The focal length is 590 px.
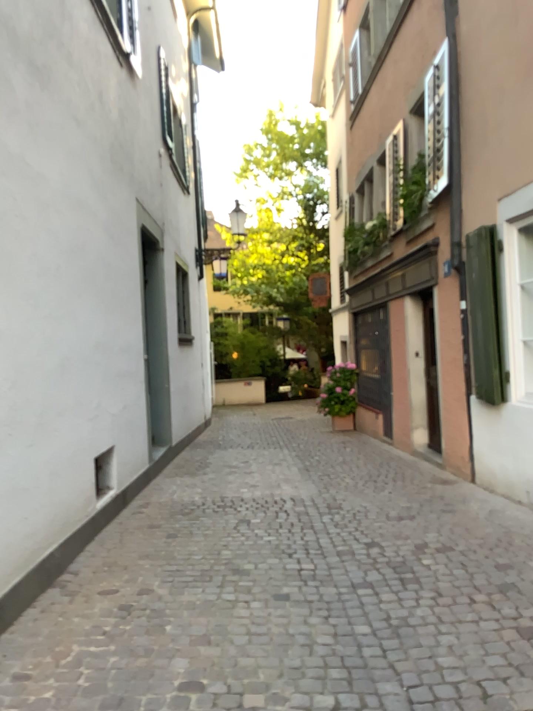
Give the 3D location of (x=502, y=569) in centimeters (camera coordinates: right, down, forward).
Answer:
(137, 128, 338)

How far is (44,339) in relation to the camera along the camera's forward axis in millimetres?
3514

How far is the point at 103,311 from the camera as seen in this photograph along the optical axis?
4.84 meters

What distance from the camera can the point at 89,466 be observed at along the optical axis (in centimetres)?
431

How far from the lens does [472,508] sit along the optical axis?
15.7 feet

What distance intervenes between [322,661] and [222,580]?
1.03m

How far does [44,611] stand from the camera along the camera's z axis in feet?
9.82

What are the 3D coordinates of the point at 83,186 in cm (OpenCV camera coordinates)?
(-142, -126, 456)

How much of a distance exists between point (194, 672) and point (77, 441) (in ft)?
6.85

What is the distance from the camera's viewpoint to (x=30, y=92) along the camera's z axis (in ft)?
11.4

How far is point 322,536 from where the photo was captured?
4.21 m

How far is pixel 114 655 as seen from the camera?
253 centimetres

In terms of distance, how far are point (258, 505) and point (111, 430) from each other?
4.58 ft

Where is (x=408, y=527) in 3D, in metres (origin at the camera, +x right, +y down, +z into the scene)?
(1.06, 1.33, 4.33)

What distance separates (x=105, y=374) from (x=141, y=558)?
5.41 ft

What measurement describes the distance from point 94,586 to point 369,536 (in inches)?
75.7

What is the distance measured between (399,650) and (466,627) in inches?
14.6

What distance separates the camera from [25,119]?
3.33 metres
